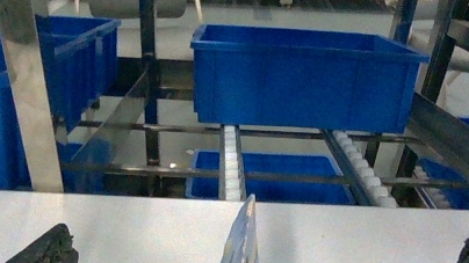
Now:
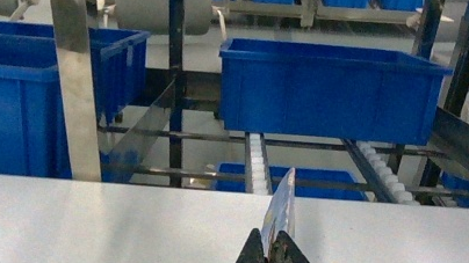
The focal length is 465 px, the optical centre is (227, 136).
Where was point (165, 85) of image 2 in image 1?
[138, 74]
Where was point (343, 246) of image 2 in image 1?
[313, 255]
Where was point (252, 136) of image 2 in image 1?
[227, 129]
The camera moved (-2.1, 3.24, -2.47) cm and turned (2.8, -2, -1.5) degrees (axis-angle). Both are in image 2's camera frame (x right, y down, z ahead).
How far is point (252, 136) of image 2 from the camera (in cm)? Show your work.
In image 1: (227, 129)
Lens distortion: small
Corrected for the turn = (227, 129) rotated by (-2.8, 2, 1.5) degrees = (243, 152)
Shift in y = 152 − 136 = 16 px
Pixels from centre = 152 − 136 = 16 px
Depth = (focal length × move down − pixels from centre × move ahead) / shift = (465 × 3.24 − 16 × (-2.47)) / 16 = (1506.6 − (-39.52)) / 16 = 1546.12 / 16 = 96.6 cm
